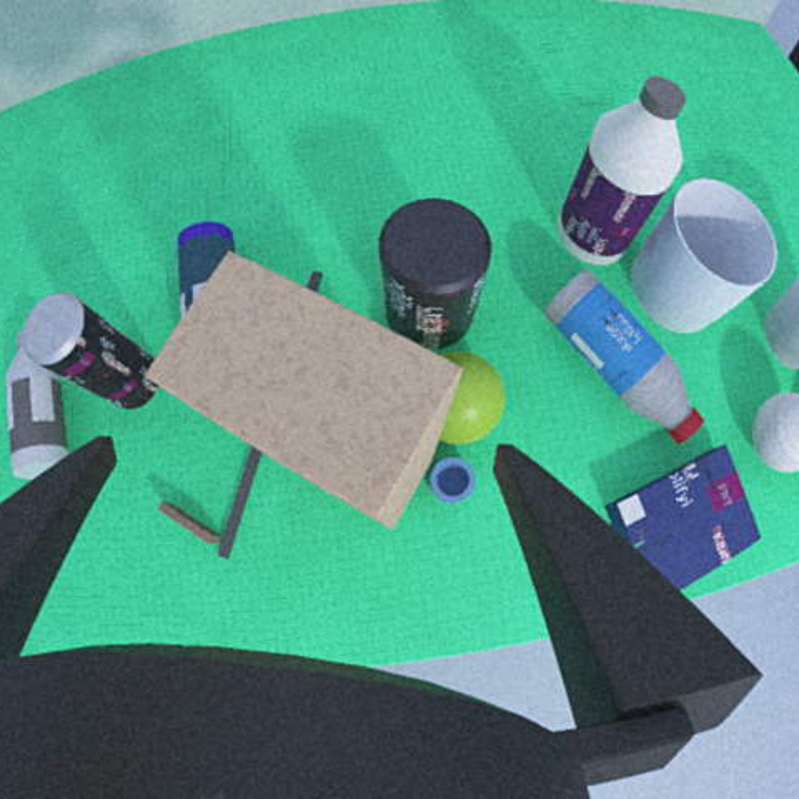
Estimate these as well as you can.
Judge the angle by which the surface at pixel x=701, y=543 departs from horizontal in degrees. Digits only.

0

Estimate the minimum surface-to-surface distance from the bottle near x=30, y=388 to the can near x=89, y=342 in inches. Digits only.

1.6

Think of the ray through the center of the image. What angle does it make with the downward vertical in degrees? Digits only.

15

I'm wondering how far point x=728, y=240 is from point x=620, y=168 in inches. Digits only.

6.2

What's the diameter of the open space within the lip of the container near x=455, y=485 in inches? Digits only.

0.9

